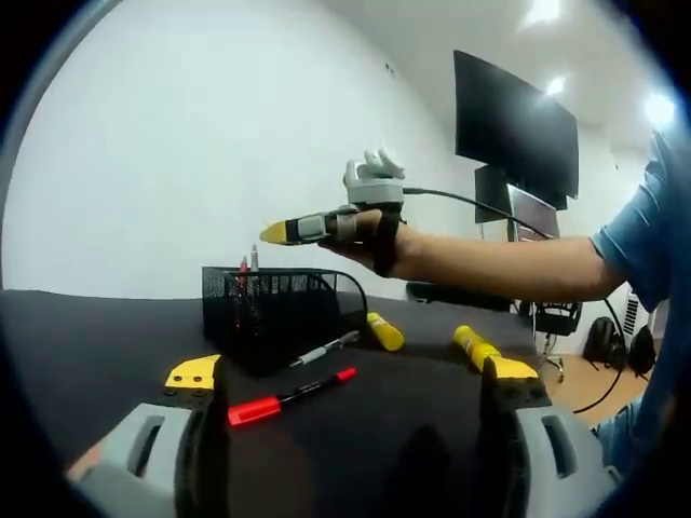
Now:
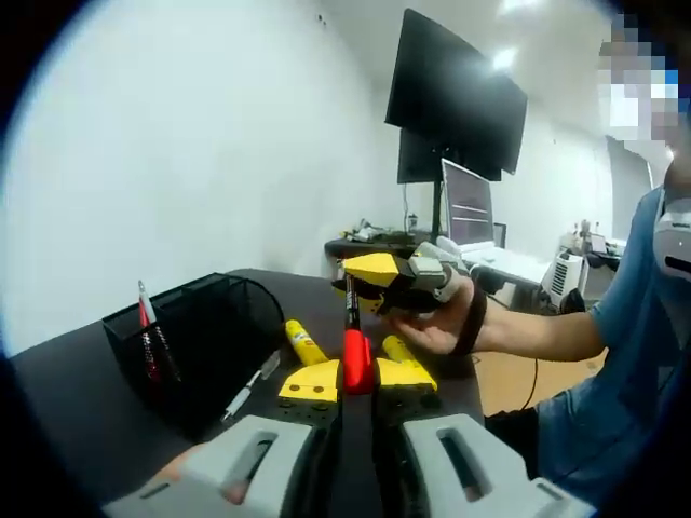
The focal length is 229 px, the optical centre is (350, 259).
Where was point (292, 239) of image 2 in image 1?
hidden
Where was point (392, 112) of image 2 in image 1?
[460, 145]
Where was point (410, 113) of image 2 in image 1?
[477, 145]
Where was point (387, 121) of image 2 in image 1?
[456, 153]
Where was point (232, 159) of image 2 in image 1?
[325, 189]
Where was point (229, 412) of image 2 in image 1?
[301, 361]
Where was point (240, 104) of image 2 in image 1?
[330, 142]
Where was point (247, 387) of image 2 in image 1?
[324, 348]
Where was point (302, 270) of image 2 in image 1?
hidden
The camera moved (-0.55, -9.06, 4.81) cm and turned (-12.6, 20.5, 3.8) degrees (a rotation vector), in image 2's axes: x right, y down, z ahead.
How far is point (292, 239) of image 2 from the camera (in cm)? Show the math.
Same point in image 1: hidden, so can't triangulate
Depth by eye ~ 104.5 cm
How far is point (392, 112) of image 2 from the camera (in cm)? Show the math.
Same point in image 1: (460, 145)
Lens distortion: too large to triangulate
Depth by eye ~ 43.9 cm
